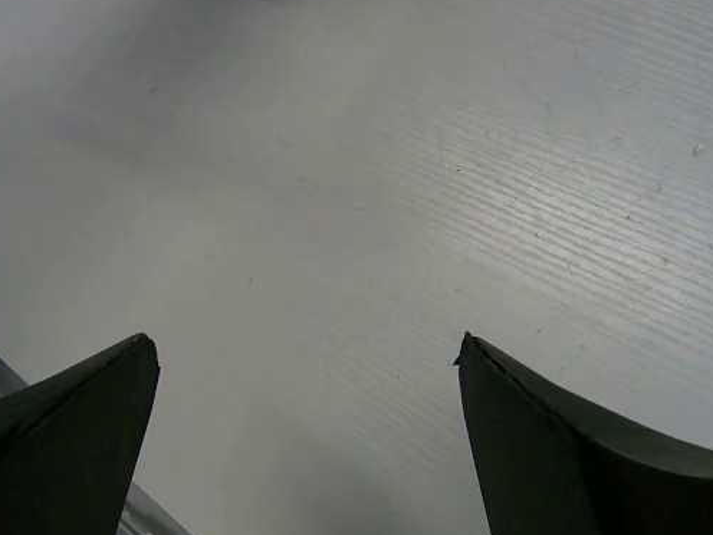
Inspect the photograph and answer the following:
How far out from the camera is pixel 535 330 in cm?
25.2

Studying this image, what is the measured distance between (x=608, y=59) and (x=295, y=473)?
0.805 ft

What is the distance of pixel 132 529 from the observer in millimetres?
305

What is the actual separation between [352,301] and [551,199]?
0.104 meters

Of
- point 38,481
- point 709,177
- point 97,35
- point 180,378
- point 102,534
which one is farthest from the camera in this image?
point 97,35

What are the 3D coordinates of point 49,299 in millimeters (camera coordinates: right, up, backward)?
(-197, -21, -351)

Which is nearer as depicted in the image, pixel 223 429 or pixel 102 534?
pixel 102 534

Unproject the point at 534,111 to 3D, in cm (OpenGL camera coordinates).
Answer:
(8.3, 7.3, -26.9)

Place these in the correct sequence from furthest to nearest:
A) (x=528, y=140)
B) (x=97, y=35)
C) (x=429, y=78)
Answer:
(x=97, y=35) > (x=429, y=78) > (x=528, y=140)

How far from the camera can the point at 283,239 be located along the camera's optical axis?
301mm

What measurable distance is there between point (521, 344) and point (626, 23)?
152 mm

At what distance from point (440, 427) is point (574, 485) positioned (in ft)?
0.601

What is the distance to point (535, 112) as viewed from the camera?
0.880ft

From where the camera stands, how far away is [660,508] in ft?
0.198

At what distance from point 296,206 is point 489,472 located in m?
0.204

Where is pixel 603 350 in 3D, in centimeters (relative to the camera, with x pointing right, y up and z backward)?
(10.5, -3.5, -24.2)

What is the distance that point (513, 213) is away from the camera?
0.865ft

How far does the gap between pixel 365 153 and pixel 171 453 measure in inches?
7.65

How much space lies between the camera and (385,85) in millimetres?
296

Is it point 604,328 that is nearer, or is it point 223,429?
point 604,328

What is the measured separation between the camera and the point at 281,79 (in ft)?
1.043

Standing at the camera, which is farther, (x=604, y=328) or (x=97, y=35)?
(x=97, y=35)

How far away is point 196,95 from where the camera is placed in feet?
1.103
